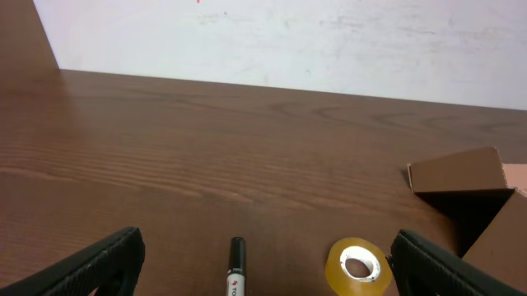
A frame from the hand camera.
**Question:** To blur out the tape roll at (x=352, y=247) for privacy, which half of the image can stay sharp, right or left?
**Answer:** left

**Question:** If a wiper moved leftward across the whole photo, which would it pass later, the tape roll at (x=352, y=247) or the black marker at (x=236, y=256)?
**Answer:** the black marker

